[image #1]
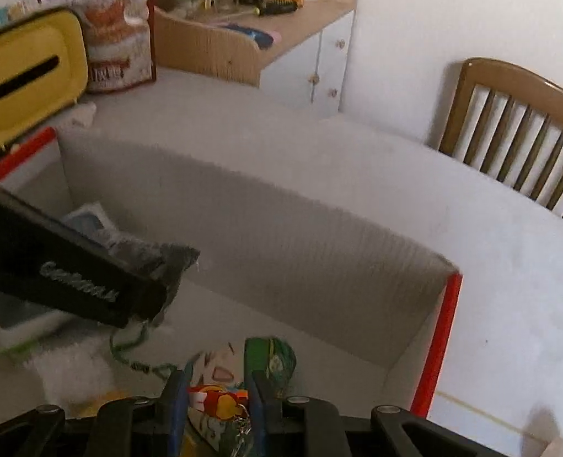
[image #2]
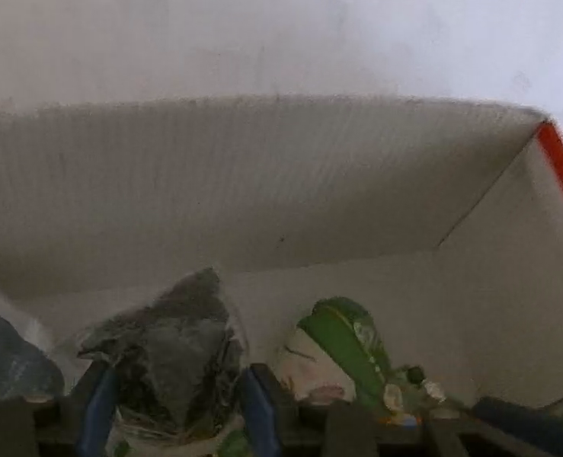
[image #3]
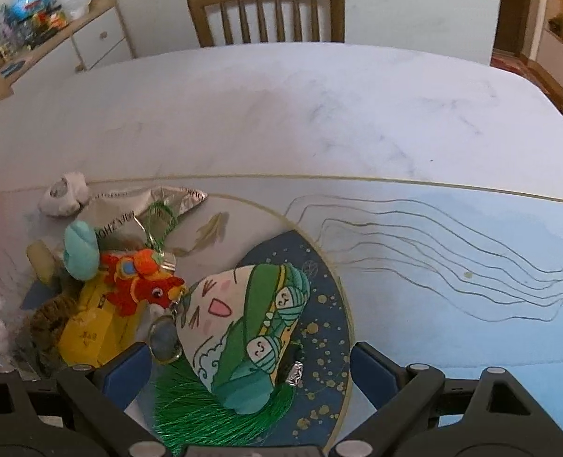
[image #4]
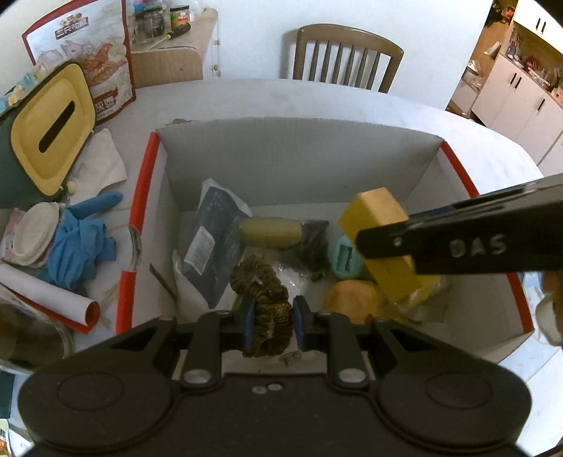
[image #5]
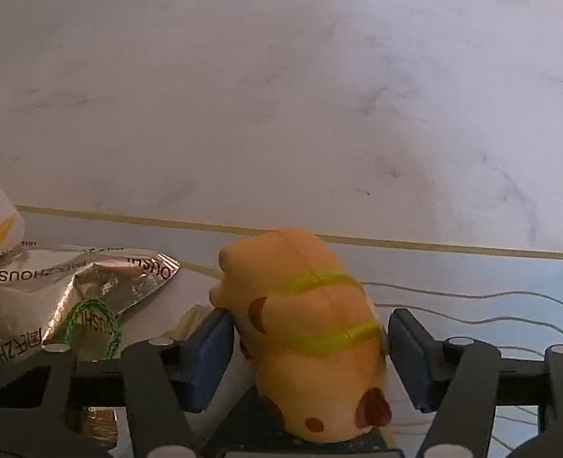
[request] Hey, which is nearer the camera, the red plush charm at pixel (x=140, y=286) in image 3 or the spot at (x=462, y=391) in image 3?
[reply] The spot at (x=462, y=391) in image 3 is closest.
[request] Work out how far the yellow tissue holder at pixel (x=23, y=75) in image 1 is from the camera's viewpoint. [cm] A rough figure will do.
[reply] Depth: 36 centimetres.
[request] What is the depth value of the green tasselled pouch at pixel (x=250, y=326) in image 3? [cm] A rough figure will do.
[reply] 15 centimetres.
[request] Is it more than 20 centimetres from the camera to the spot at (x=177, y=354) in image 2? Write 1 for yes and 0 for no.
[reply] 0
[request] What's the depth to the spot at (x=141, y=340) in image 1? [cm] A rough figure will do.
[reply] About 25 centimetres.
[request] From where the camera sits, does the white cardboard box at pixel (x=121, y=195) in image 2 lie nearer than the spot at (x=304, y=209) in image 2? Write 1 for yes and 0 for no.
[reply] 1
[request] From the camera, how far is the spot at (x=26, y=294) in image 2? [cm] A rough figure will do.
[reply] 21 centimetres or so.
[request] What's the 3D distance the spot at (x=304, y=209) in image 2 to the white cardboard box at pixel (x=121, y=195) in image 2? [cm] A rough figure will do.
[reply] approx 7 centimetres
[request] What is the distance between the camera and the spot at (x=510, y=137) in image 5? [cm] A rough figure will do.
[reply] It's about 23 centimetres away.
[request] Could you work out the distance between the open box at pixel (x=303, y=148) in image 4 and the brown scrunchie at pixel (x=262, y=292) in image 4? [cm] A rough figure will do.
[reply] ~13 centimetres
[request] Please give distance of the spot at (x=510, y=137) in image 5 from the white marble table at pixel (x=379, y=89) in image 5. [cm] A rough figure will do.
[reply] roughly 8 centimetres
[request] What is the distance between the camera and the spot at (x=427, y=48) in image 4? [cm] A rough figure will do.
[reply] Maybe 83 centimetres.
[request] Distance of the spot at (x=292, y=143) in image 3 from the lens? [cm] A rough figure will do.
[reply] The spot at (x=292, y=143) in image 3 sits about 30 centimetres away.
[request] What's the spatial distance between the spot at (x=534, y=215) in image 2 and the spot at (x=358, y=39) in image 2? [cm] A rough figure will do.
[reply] roughly 20 centimetres
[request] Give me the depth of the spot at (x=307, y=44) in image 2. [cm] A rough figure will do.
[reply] About 35 centimetres.
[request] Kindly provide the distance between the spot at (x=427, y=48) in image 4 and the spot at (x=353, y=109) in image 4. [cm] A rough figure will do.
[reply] They're about 98 centimetres apart.
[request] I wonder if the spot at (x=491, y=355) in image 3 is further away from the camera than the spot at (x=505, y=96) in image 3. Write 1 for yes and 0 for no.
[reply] 0
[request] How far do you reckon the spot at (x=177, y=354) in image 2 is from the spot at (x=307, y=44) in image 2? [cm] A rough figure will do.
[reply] Best guess: 26 centimetres.
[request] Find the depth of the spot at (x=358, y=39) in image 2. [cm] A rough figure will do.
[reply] Maybe 37 centimetres.
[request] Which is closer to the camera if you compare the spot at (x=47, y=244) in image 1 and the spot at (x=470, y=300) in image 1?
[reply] the spot at (x=47, y=244) in image 1
